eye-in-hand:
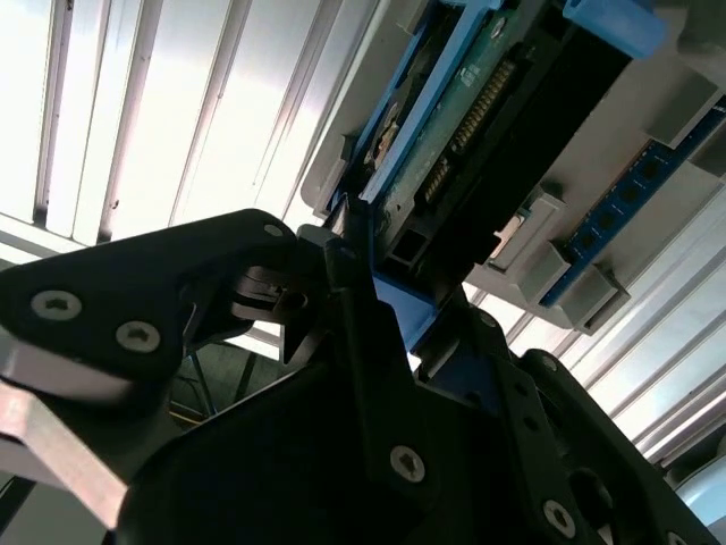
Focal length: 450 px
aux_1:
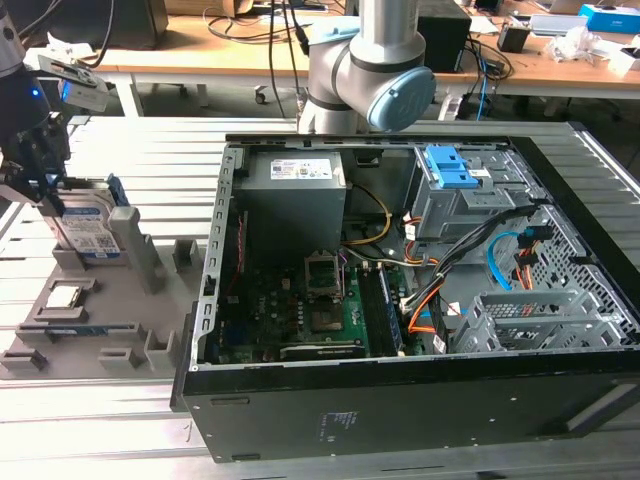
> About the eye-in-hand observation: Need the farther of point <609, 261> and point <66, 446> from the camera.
point <609, 261>
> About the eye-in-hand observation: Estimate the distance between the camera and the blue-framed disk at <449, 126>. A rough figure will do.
0.11 metres
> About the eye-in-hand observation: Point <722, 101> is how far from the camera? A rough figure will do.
0.21 metres
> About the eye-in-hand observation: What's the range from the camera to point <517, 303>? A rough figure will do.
0.30 metres
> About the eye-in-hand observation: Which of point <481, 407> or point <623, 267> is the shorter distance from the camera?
point <481, 407>
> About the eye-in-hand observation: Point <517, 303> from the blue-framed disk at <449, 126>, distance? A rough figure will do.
0.22 metres
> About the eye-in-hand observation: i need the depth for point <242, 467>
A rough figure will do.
0.06 metres
